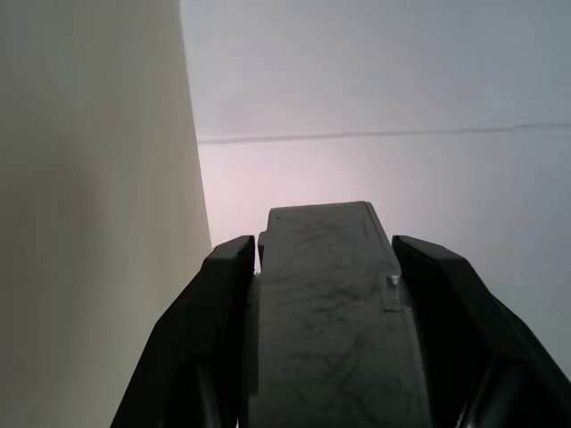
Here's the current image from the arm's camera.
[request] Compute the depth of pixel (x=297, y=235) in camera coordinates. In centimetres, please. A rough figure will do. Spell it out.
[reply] Nine centimetres.
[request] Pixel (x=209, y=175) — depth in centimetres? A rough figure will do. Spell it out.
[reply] Sixty-nine centimetres.
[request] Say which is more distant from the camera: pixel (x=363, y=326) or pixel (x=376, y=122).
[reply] Pixel (x=376, y=122).
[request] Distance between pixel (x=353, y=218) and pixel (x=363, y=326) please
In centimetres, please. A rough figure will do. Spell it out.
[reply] Four centimetres.
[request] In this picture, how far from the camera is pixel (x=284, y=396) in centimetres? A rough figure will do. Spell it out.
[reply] Six centimetres.
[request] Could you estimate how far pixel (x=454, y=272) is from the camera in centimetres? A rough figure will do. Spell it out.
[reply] Seven centimetres.
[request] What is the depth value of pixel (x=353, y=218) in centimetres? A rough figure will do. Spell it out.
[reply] Ten centimetres.
